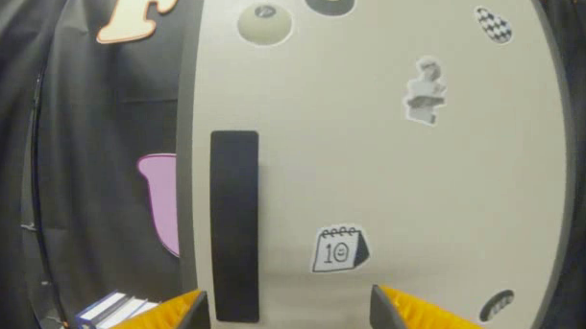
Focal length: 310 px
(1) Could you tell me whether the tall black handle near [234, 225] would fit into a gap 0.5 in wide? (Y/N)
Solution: N
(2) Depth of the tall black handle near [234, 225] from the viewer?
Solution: About 7.7 in
